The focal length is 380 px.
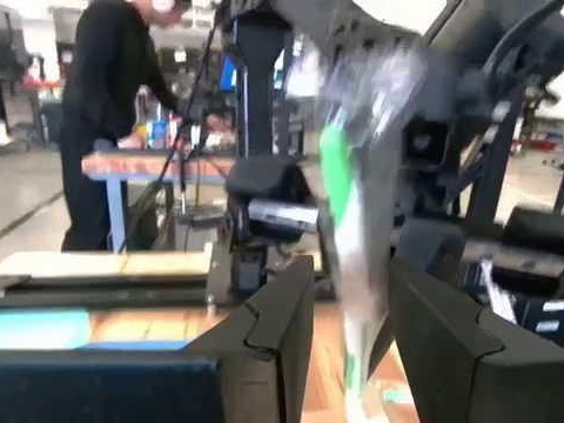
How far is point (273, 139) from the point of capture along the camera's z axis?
0.518 meters

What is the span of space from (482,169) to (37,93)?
19.326 ft

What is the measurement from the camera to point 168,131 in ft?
5.951

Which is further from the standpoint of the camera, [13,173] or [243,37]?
[13,173]

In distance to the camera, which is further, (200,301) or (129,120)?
(129,120)

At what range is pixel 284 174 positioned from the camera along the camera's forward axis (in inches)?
8.44

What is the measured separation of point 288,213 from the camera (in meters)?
0.225

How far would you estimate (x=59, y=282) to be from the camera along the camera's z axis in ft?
1.960

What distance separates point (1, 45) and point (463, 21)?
240.94 inches

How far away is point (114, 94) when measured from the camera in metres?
1.647

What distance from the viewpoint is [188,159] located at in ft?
5.151

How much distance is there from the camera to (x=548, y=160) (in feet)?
15.768

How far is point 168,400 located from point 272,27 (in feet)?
1.641

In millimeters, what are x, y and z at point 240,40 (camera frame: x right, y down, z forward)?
(-49, -204, 461)

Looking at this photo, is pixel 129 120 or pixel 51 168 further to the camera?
pixel 51 168

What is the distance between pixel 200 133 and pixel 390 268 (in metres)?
1.391

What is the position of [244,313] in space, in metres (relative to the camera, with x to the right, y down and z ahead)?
(-0.007, 0.019, 0.072)

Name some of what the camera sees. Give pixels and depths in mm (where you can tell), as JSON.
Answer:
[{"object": "wrapped handle", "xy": [354, 316]}, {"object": "toothbrush", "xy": [338, 188]}, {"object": "person", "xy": [115, 106], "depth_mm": 1659}]
